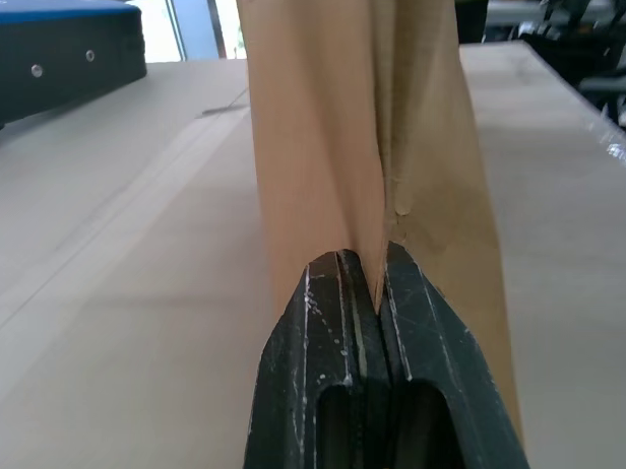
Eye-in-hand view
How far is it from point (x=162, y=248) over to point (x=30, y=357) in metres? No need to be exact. 0.09 m
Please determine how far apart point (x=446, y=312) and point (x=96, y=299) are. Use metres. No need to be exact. 0.21 m
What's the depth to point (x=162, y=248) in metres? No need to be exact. 0.26 m
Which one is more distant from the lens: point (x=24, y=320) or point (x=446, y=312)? point (x=24, y=320)
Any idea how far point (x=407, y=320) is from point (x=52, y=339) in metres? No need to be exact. 0.20 m
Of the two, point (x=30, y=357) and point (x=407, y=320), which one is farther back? point (x=30, y=357)
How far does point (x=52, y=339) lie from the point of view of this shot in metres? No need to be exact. 0.20 m
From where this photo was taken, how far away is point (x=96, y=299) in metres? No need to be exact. 0.22 m
